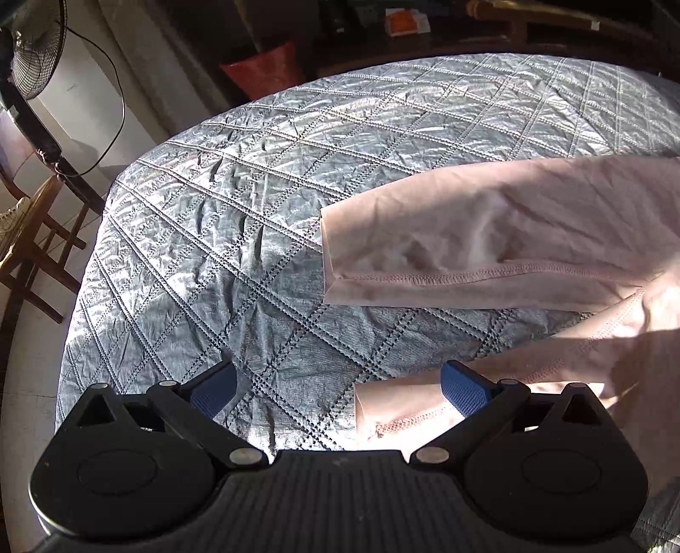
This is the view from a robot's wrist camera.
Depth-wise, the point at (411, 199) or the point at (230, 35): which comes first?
point at (411, 199)
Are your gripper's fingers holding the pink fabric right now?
No, the gripper's fingers are open and not gripping anything.
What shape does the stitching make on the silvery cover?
The stitched lines cross to form diamond shapes.
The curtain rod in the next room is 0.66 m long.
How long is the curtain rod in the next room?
The curtain rod in the next room is 0.66 m long.
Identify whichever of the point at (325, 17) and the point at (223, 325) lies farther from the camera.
point at (325, 17)
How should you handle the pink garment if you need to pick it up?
Pinch a fold of the fabric gently and lift it slowly so it doesn't snag or stretch.
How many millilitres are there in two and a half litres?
2,500 millilitres
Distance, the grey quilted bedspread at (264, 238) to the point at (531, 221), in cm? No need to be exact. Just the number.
21
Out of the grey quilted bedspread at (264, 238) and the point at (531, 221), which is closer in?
point at (531, 221)
